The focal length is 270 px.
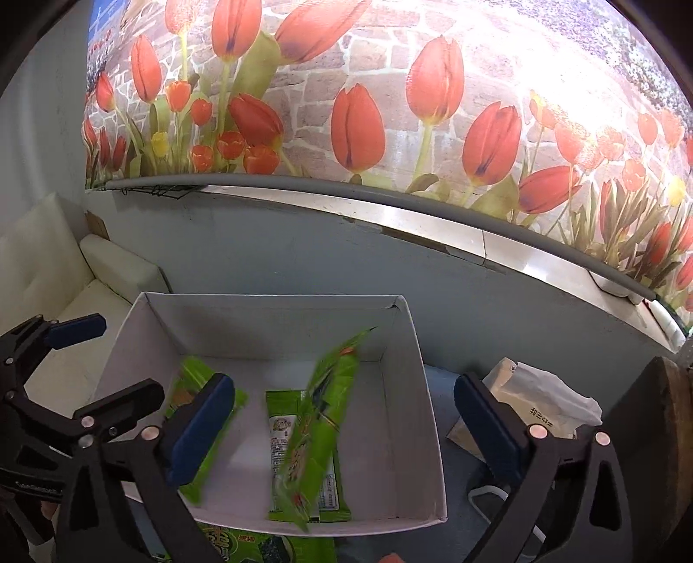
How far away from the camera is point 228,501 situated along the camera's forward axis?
19.7 centimetres

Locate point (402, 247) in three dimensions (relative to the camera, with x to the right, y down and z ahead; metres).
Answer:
(0.080, -0.068, 0.340)

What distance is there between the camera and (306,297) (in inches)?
9.82

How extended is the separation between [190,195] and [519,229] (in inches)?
21.12

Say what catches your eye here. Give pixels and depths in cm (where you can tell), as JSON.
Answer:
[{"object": "white sofa", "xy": [47, 277]}, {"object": "tissue pack", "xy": [537, 407], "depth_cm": 19.2}, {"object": "white cardboard box", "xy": [415, 372], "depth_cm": 21.0}]

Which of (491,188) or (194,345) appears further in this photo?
(194,345)

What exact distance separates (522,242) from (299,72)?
321mm

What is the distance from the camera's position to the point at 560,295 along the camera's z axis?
27.7 centimetres

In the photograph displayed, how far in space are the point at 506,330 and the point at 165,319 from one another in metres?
0.468

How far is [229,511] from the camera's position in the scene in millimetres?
189

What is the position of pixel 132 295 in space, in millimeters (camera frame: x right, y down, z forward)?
(-651, -13, 642)

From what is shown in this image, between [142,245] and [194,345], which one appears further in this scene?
[142,245]

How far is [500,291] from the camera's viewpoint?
316 millimetres

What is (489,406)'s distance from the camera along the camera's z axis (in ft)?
0.261

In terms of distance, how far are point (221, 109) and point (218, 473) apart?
17.09 inches

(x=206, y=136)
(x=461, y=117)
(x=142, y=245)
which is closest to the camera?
(x=461, y=117)

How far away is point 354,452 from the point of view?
251 mm

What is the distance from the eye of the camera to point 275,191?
1.279ft
